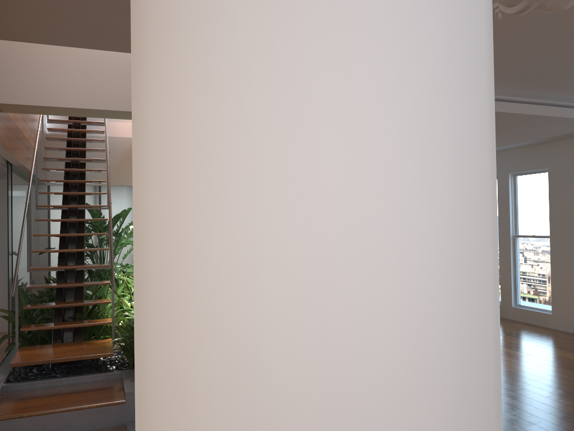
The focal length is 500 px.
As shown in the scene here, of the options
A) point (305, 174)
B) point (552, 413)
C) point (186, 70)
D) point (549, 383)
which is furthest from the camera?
point (549, 383)

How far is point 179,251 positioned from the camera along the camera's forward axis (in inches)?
13.8

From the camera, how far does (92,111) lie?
14.0 ft

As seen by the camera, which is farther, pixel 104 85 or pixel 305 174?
pixel 104 85

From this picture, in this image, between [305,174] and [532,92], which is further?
[532,92]

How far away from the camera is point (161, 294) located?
362 mm

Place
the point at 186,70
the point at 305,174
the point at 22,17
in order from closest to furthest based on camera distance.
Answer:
the point at 305,174
the point at 186,70
the point at 22,17

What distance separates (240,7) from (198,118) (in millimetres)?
77

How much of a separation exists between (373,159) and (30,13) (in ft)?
9.42

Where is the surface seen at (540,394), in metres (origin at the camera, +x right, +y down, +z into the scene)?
(2.30, 1.62, 4.52)

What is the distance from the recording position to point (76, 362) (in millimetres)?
4443

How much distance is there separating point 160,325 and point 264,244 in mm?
109

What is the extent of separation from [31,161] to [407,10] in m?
6.50

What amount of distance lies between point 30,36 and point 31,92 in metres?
1.23

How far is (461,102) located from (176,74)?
203 millimetres

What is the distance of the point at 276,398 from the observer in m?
0.32

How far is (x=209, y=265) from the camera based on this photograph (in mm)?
332

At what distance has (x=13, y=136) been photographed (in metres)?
4.70

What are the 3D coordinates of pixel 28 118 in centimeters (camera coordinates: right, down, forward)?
(-302, -113, 582)

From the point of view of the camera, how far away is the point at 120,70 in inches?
168

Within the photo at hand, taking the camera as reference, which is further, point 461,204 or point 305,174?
point 461,204

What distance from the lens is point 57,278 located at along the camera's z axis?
514 centimetres

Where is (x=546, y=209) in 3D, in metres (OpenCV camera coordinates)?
(3.89, -0.09, 7.44)
